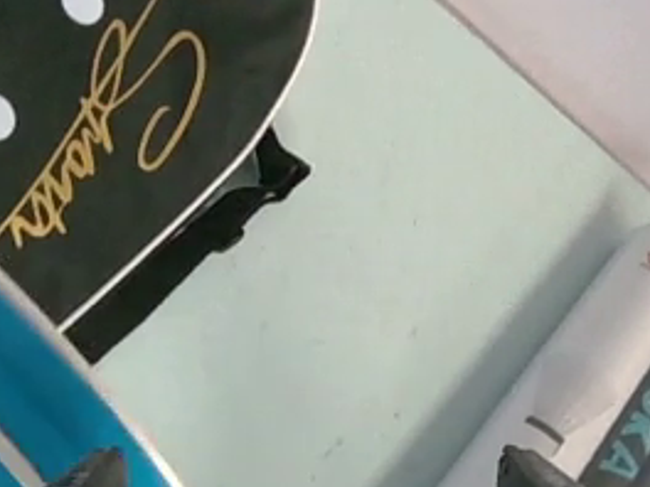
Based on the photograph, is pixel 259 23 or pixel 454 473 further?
pixel 454 473

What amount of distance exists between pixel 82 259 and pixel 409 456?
0.250 metres

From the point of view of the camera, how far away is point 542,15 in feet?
1.998

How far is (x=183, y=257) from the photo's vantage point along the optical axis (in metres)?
0.450

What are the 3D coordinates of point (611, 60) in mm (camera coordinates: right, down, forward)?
(184, -116, 631)

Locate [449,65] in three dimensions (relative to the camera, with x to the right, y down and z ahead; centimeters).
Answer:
(7.6, -10.8, 60.7)

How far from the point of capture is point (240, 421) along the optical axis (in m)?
0.480

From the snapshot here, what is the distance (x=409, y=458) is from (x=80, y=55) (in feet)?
0.980

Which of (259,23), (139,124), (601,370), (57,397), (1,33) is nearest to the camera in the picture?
(57,397)

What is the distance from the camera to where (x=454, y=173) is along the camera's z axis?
1.984 feet

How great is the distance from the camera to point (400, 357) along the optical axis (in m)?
0.562

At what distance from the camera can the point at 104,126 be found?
41.3 centimetres

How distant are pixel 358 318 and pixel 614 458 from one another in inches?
8.00

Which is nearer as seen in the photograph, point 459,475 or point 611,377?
point 459,475

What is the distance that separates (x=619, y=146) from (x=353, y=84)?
0.268 metres

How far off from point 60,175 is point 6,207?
2.8cm

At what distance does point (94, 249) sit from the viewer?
0.409m

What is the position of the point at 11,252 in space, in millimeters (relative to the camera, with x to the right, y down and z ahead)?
(-124, 4, 382)

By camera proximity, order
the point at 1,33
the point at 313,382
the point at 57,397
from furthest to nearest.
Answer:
1. the point at 313,382
2. the point at 1,33
3. the point at 57,397

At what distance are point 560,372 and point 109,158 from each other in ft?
1.045

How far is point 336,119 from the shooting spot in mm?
540

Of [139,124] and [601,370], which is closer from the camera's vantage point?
[139,124]

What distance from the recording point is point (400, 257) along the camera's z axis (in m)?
0.567
